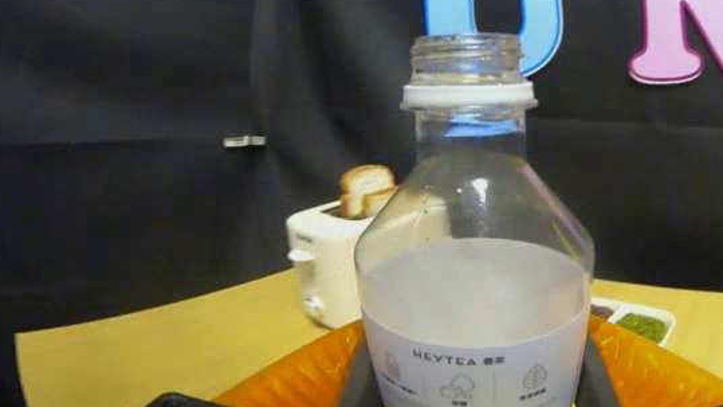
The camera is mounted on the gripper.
Question: What distance separates the orange mat at [299, 378] from the camera (cm)? Number only.
Answer: 11.6

Question: Which is further off, the small dish at [645, 324] or the bottle at [474, 281]?
Answer: small dish

Question: How far is the desk at [152, 362] from me, looking through this camera (cm)? Number only.
Answer: 53.0

